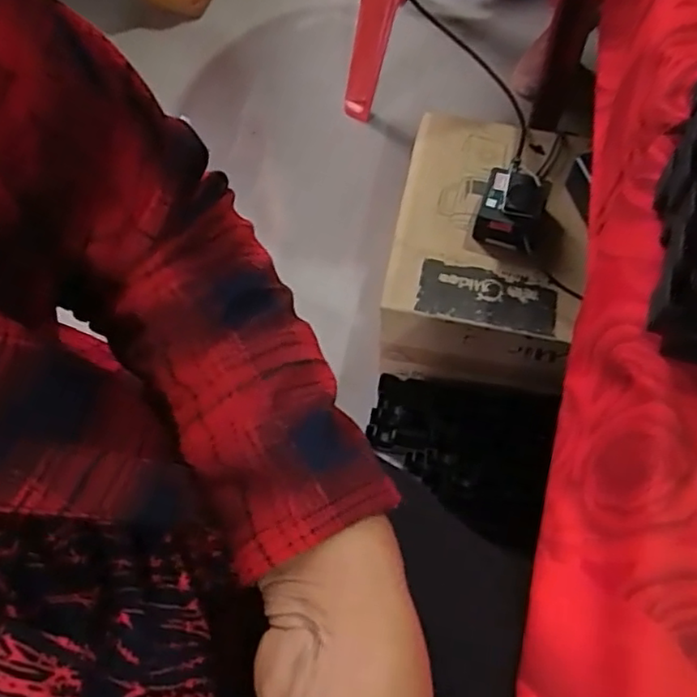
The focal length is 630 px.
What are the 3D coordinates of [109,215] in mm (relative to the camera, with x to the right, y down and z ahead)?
(-89, -49, 234)

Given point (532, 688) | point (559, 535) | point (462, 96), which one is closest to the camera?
point (532, 688)

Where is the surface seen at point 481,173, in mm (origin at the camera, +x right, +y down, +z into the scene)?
(178, -236, 844)

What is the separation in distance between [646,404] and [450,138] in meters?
0.65

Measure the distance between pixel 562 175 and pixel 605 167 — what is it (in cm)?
28.1

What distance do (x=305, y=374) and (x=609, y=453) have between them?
186 mm

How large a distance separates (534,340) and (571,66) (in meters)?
0.80

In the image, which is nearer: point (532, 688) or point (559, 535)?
point (532, 688)

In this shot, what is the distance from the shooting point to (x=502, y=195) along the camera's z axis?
763 millimetres

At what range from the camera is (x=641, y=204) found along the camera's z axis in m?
0.42

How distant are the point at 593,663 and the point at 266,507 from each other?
0.585 feet

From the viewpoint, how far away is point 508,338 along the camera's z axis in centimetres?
73.2

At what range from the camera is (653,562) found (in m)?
0.29

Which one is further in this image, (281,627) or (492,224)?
(492,224)

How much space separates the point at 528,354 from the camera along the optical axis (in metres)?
0.75

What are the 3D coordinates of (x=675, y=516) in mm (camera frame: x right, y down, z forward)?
(157, 81, 301)

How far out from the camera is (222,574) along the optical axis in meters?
0.30

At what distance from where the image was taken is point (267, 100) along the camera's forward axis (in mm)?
1308

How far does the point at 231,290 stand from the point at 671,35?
1.444 ft

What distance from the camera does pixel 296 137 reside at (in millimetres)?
1305

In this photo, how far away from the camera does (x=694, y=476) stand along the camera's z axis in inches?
12.06

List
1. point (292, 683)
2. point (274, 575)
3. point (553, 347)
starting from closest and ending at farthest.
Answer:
1. point (292, 683)
2. point (274, 575)
3. point (553, 347)

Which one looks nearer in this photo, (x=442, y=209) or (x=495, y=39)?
(x=442, y=209)
